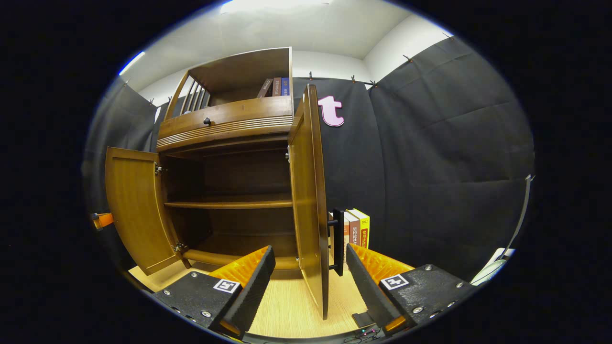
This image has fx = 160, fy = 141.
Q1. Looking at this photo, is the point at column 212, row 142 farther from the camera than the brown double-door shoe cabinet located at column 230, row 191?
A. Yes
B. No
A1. B.

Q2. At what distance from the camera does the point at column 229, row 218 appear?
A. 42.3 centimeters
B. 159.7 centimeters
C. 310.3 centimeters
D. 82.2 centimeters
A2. D.

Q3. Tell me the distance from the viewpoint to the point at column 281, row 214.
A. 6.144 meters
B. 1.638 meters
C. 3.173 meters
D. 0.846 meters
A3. D.

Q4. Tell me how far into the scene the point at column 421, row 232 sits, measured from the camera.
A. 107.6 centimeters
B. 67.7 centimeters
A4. B.

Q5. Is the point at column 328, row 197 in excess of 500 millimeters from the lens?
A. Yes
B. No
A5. A.

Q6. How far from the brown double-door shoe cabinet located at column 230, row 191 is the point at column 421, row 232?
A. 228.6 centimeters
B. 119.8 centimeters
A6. B.

